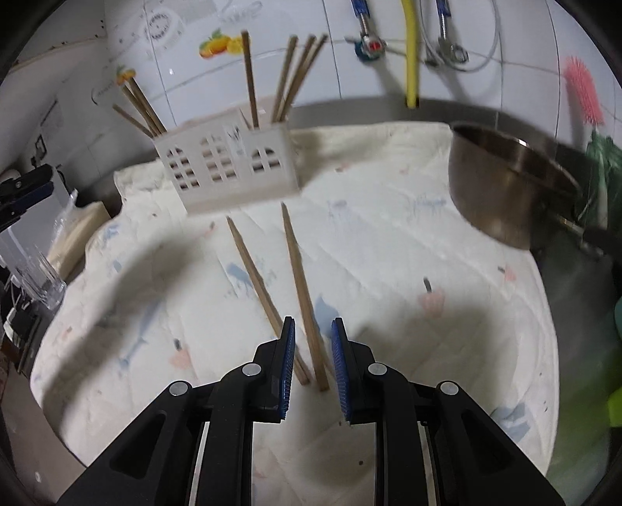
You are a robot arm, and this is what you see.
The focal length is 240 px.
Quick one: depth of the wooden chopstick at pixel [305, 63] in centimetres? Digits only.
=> 18.5
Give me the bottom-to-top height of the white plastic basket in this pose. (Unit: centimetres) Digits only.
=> 13.0
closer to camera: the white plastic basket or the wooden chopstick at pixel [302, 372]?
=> wooden chopstick
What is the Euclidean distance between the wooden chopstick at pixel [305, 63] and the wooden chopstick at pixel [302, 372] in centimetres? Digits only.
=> 28.6
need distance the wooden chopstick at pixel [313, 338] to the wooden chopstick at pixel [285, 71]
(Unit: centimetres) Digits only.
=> 25.3
